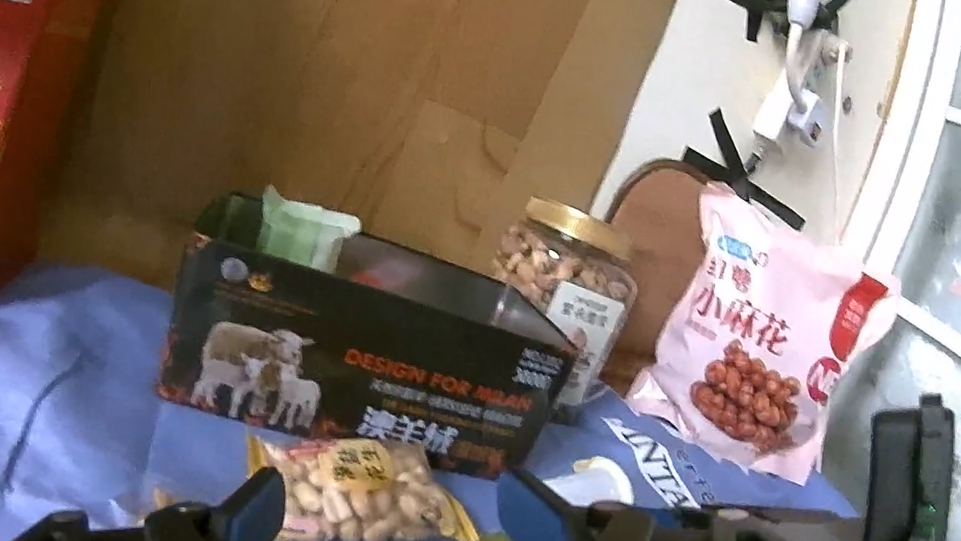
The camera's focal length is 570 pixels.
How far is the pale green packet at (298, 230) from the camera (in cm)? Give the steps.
True span ~ 5.2 cm
Edge pixels: (262, 218), (341, 246)
Span in the image = sqrt((341 - 262)**2 + (246 - 218)**2) = 84 px
Depth = focal length * true span / span in the image = 570 * 5.2 / 84 = 35.3 cm
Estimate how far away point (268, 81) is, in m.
0.354
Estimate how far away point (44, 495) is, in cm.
16.7
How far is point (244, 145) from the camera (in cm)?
37.1
